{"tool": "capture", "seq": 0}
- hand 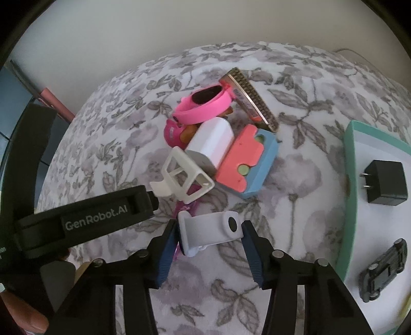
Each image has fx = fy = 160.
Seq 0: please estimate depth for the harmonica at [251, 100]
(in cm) About 13.2 cm
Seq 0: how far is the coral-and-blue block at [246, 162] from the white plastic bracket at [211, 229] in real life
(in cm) About 7.3 cm
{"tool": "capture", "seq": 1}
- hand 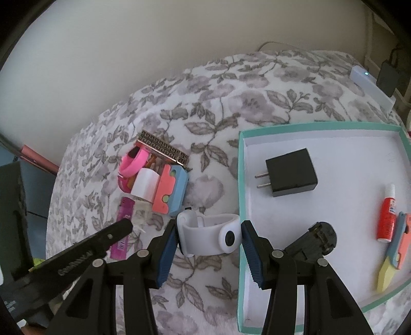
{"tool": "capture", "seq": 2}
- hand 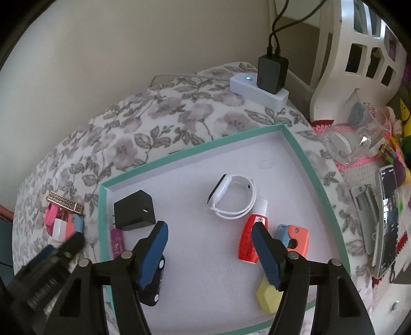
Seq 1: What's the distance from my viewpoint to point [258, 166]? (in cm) About 19.0 cm
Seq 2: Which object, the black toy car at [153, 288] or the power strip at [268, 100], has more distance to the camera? The power strip
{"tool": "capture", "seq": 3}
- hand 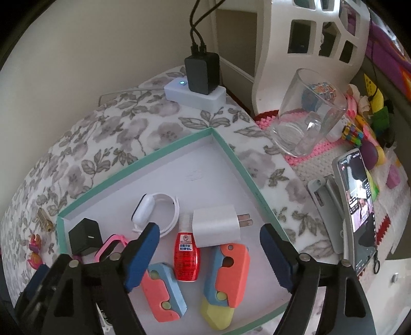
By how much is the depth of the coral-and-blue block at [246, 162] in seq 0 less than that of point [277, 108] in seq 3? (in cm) 10.9 cm
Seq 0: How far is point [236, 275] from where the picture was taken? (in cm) About 12.2 cm
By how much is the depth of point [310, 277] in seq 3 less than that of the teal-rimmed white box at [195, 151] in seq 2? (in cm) 15.8 cm
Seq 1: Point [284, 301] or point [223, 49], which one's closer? Point [284, 301]
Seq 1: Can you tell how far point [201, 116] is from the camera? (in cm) About 25.9 cm
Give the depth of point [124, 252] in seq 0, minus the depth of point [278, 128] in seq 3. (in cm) -6.2 cm
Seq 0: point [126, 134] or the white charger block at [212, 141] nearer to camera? The white charger block at [212, 141]
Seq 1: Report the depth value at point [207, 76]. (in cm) About 30.1 cm
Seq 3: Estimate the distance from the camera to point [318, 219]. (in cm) About 16.5 cm
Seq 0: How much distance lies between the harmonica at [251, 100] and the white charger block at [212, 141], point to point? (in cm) About 5.7 cm
